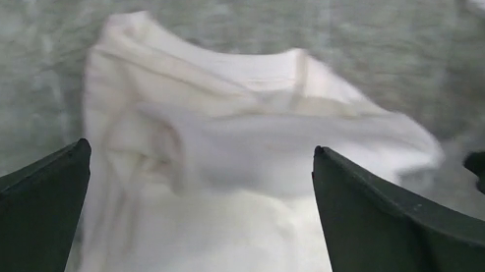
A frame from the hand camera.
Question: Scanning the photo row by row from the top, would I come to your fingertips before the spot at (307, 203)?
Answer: Yes.

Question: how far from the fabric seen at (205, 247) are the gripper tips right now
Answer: It measures 0.115 m.

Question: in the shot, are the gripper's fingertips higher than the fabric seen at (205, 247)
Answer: Yes.

